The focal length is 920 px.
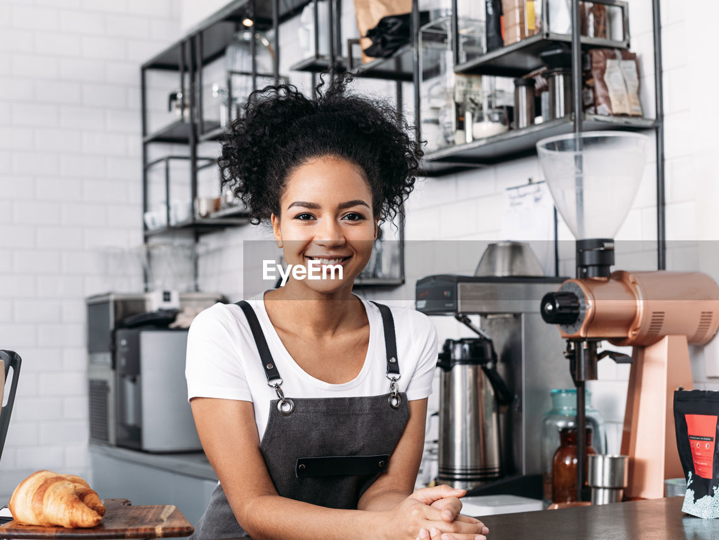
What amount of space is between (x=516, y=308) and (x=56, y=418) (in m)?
3.04

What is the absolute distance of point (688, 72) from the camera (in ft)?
7.49

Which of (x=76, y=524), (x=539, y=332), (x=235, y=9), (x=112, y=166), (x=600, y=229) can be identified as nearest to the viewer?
(x=76, y=524)

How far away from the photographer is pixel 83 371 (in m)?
4.72

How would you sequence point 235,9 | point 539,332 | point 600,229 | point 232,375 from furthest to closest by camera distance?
point 235,9 → point 539,332 → point 600,229 → point 232,375

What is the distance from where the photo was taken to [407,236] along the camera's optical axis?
11.0ft

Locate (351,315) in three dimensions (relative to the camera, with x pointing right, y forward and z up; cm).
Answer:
(-1, 164, -8)

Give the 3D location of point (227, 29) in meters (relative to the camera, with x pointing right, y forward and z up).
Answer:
(-0.63, 4.38, 1.14)

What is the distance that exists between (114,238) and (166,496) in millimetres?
1707

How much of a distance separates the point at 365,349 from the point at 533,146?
128 cm

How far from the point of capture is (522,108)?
8.28 feet

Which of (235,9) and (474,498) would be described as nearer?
(474,498)

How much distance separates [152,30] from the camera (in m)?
4.94

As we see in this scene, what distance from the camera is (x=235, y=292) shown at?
4.46 meters

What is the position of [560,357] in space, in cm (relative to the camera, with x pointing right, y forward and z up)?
(54, 248, -23)

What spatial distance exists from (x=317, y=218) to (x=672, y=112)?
4.11ft

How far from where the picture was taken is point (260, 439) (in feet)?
4.84

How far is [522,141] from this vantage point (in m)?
2.58

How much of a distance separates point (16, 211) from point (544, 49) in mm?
3083

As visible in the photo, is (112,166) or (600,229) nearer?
(600,229)

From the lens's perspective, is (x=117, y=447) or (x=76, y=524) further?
(x=117, y=447)

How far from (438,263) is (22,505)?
221 cm

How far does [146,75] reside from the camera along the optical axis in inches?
195
